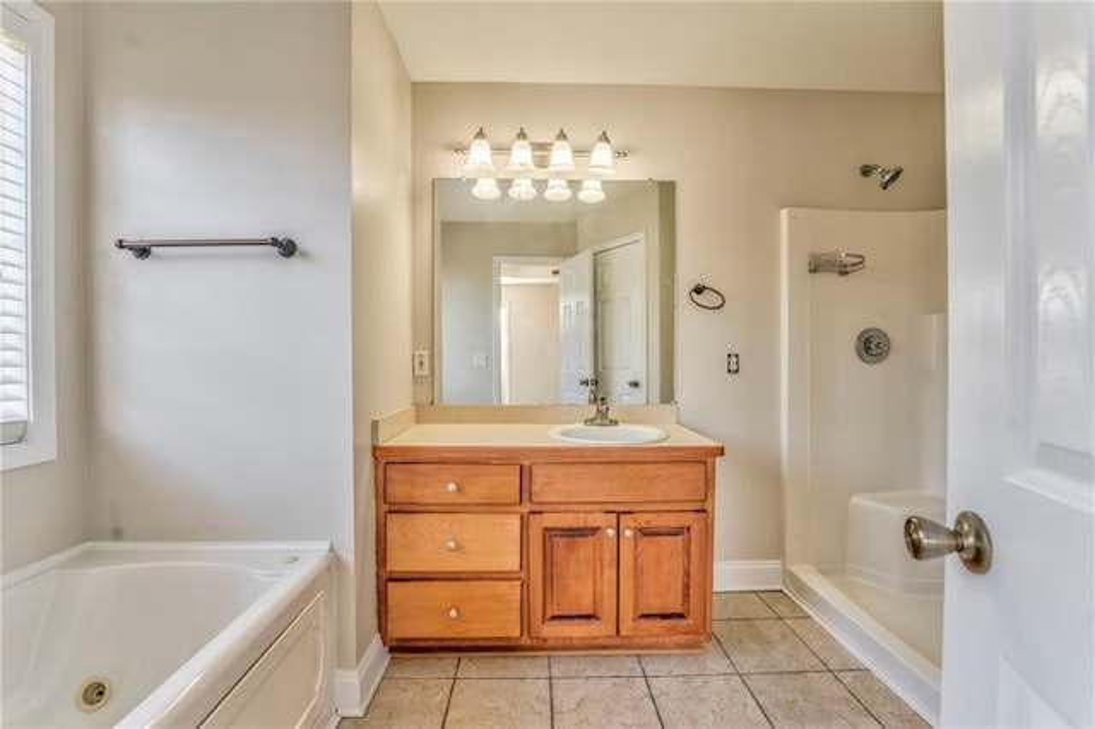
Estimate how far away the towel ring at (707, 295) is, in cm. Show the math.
Endpoints: (688, 291), (725, 305)
Physical size ≈ 18.9 cm
Size in the image = √((725 - 688)² + (305 - 291)²) = 40 px
Focal length ≈ 500 px
Distance from the camera = focal length · physical size / size in the image = 500 · 18.9 / 40 = 236.2 cm
